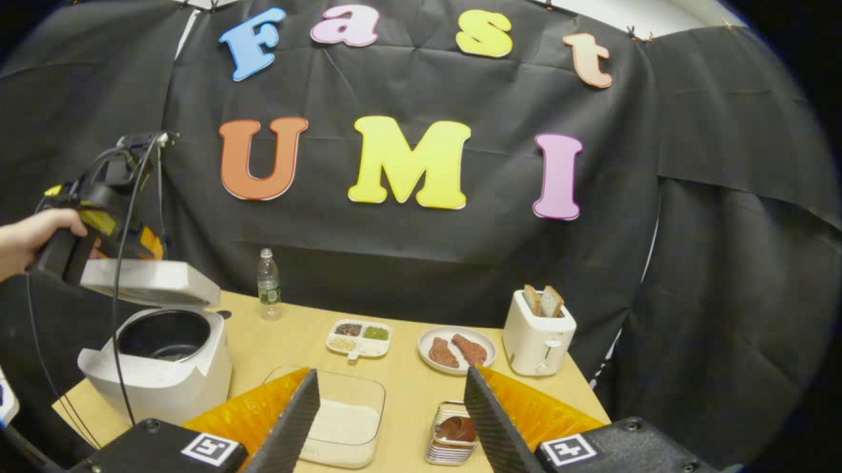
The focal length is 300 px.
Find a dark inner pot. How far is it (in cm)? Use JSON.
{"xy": [165, 334], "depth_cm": 50.6}
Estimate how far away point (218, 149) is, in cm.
85.7
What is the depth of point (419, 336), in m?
0.810
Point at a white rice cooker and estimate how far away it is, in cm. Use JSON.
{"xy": [160, 376], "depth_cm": 29.4}
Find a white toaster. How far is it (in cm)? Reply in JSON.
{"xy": [538, 334], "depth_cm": 59.4}
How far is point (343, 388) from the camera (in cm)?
57.6
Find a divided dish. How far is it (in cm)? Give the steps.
Location: (359, 338)
Edges: (328, 334), (389, 345)
Apparent size = sqrt((389 - 328)^2 + (345 - 334)^2) = 62 px
Actual size ≈ 16.3 cm
Distance = focal length * actual size / apparent size = 300 * 16.3 / 62 = 78.9 cm
